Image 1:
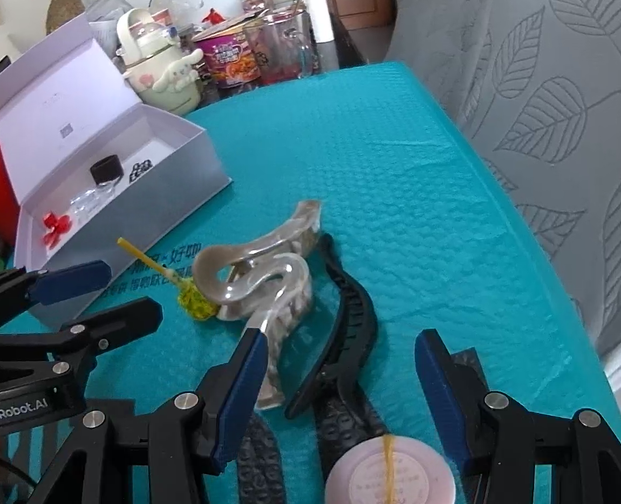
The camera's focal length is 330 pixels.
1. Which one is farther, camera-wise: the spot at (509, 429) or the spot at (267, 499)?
the spot at (267, 499)
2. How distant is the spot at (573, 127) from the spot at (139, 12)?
about 57.4 centimeters
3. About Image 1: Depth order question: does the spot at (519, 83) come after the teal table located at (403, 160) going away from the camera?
yes
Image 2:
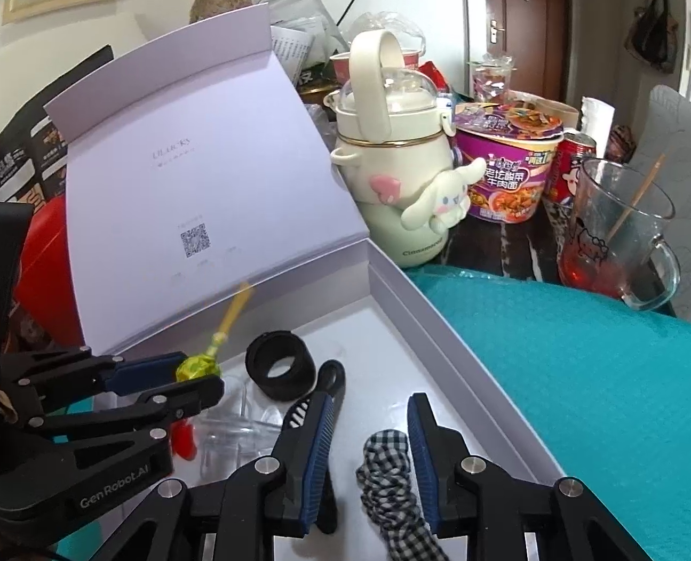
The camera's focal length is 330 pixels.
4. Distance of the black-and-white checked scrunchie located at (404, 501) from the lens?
about 12.4 centimeters
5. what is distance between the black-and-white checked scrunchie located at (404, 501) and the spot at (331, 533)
about 5.1 centimeters
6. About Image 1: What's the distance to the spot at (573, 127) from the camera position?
about 23.5 centimeters
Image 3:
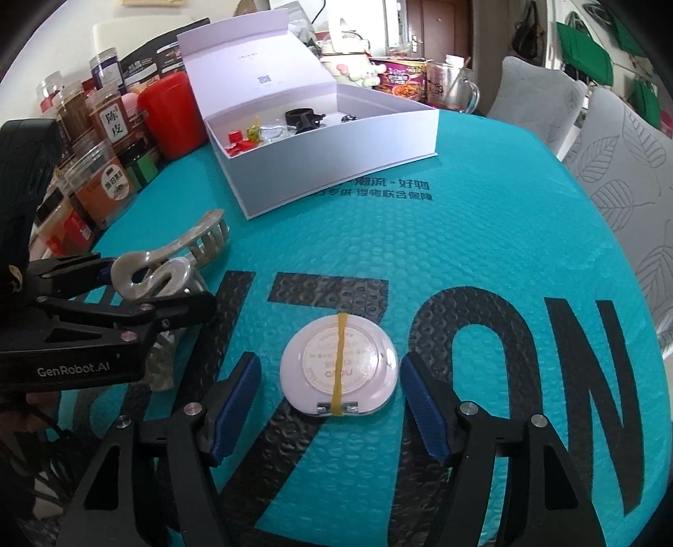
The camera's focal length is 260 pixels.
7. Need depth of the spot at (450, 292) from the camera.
about 14.3 centimeters
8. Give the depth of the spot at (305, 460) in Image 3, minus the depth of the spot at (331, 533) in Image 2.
-4.0 centimeters
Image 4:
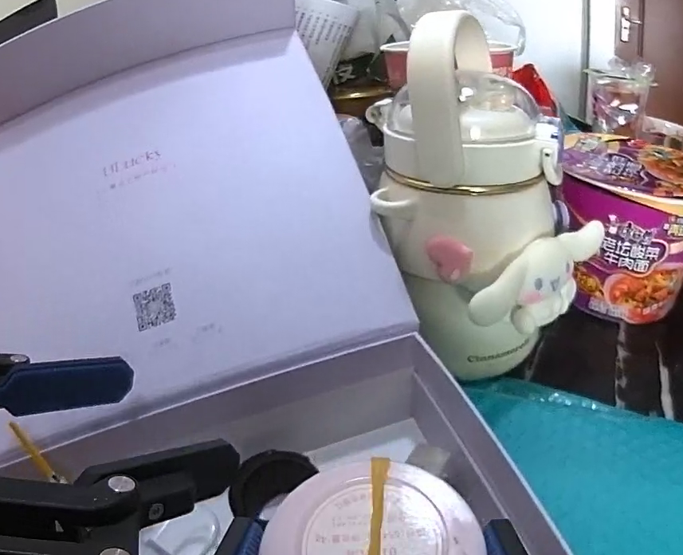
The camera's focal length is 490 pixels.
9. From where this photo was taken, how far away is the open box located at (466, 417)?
about 17.7 centimeters
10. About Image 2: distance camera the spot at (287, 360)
about 21.9 centimeters
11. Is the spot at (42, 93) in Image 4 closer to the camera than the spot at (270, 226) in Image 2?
no
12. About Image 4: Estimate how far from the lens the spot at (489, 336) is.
about 23.6 centimeters
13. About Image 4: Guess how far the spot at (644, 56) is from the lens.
about 277.9 centimeters
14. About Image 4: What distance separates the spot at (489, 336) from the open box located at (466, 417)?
about 6.9 centimeters
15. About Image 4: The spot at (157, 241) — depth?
about 22.4 centimeters
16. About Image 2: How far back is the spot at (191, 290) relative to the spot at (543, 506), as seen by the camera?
about 14.4 centimeters
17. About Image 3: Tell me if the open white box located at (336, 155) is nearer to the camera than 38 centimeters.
yes
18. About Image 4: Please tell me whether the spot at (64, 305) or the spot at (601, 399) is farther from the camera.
the spot at (601, 399)
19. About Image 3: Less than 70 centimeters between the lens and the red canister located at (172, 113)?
yes
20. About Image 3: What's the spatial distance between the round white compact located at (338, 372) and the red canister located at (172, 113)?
about 44.5 centimeters
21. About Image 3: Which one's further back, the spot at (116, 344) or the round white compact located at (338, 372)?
the round white compact located at (338, 372)
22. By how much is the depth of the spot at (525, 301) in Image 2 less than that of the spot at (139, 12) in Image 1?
12.6 centimeters
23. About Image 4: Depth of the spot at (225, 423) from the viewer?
about 20.6 centimeters
